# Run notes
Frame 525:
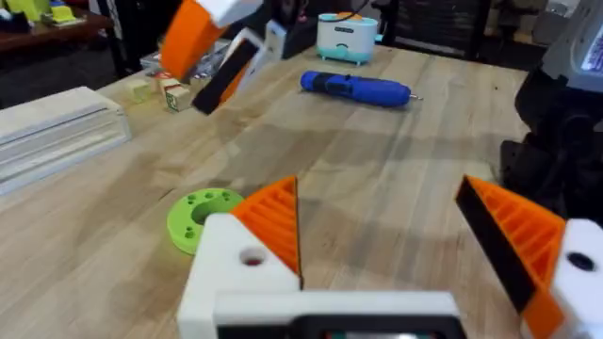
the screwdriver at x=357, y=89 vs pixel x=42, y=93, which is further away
pixel x=42, y=93
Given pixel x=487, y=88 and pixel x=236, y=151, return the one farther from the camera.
pixel x=487, y=88
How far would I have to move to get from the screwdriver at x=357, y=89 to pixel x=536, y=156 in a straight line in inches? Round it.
12
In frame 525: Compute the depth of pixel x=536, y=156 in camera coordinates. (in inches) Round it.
16
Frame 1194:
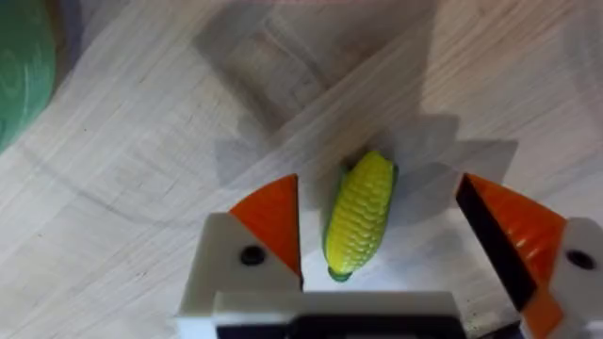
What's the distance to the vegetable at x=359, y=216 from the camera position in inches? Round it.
8
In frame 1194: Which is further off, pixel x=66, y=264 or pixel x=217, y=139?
pixel x=66, y=264
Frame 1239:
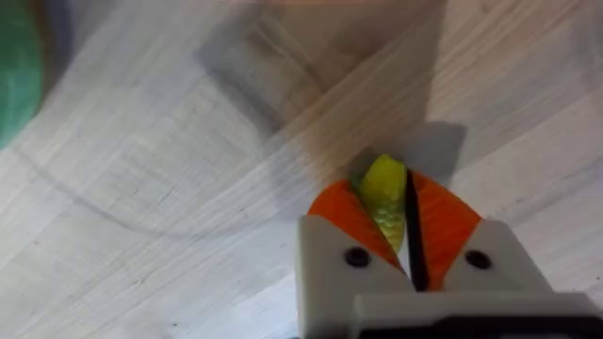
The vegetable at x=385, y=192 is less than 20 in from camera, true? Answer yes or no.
yes
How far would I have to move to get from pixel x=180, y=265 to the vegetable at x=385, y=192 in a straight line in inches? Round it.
6
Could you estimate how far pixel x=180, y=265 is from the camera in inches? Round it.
9
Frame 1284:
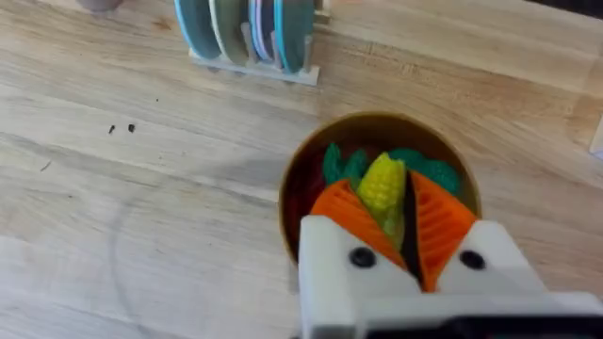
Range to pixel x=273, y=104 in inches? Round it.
13
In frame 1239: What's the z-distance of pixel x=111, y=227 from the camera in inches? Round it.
9
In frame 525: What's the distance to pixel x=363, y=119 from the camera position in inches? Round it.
23
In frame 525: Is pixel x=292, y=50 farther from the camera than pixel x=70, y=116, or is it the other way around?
pixel x=292, y=50
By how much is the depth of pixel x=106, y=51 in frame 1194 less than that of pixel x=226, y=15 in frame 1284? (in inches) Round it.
4
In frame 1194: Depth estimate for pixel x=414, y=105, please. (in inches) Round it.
7
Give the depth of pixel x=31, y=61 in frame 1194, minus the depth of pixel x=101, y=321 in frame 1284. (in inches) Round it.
-7
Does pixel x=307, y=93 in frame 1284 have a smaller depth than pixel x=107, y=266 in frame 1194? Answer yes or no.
no
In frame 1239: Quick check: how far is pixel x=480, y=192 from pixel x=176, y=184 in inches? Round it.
7
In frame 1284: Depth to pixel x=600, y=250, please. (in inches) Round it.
13
